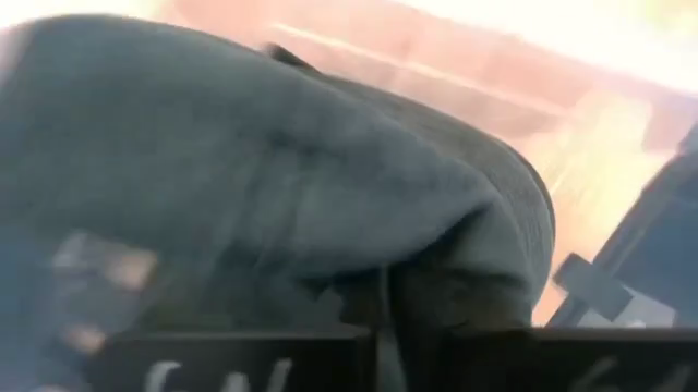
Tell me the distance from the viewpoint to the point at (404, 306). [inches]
Roughly 3.4 in.
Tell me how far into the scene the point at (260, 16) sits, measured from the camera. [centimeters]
Roughly 21.4 cm.
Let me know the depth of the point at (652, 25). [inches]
Roughly 9.2 in.
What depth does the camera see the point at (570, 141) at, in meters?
Roughly 0.246 m.
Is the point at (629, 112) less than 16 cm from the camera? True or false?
False.
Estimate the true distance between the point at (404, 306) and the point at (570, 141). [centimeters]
Roughly 22.3 cm.
